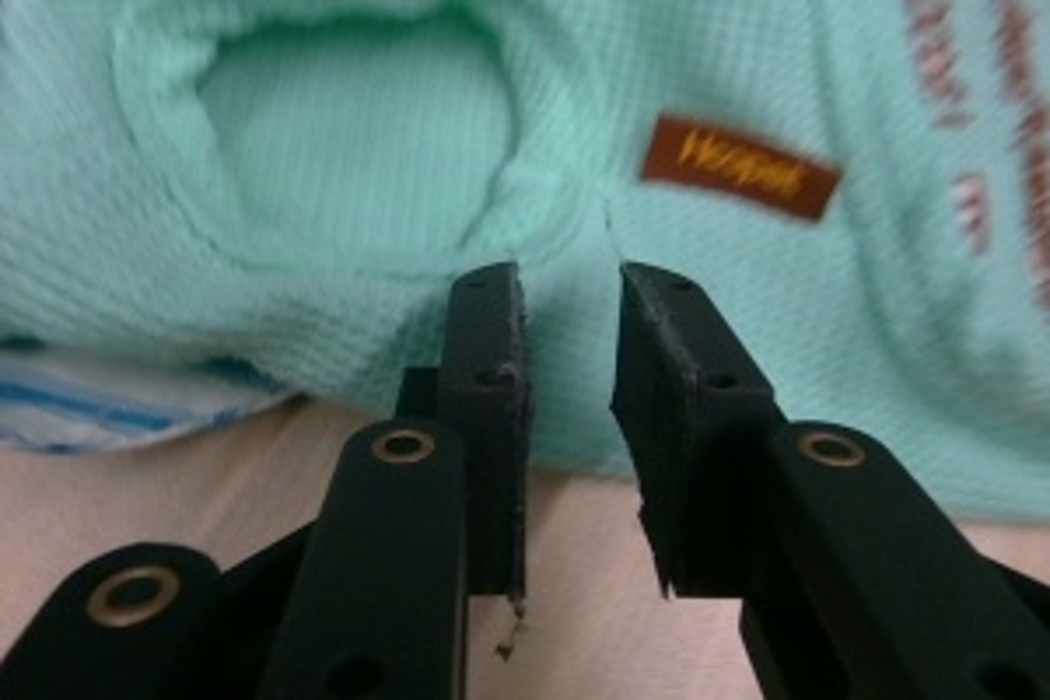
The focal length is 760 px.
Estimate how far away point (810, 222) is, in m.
0.12
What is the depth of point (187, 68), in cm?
10.2
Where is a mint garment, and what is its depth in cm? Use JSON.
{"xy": [320, 106], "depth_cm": 11.0}
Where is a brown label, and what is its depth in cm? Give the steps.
Position in the image: (708, 155)
Edges: (652, 145), (832, 189)
Size in the image = √((832 − 652)² + (189 − 145)²) = 185 px
True size ≈ 2.9 cm
Depth = focal length × true size / size in the image = 760 × 2.9 / 185 = 11.9 cm
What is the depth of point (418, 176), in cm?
10.8
